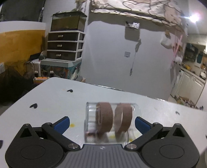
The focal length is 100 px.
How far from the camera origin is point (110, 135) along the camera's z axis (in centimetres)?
22.8

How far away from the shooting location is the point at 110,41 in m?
0.92

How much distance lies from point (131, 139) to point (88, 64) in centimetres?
92.2

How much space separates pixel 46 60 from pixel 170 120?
3.270ft

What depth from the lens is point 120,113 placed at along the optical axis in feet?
0.71

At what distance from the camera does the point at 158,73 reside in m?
0.96

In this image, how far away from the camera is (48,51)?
0.81 m

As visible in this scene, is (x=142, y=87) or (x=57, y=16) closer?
(x=57, y=16)

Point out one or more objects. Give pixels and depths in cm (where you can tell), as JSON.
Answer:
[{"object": "white table", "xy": [49, 98], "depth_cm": 32.1}, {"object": "clear glass cup", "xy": [91, 121]}]

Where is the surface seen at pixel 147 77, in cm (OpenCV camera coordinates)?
(46.7, -7.6, 99.7)

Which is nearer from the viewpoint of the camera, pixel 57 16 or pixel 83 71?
pixel 57 16

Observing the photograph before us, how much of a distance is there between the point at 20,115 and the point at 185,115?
67.9 cm

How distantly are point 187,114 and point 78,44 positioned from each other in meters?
0.93

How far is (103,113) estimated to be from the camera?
0.21m

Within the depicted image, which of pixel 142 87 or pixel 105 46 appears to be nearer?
pixel 105 46

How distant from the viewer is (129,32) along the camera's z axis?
0.85 metres

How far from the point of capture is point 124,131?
0.716 feet

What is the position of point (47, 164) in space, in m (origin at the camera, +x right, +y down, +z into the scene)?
(-0.032, 0.043, 0.035)
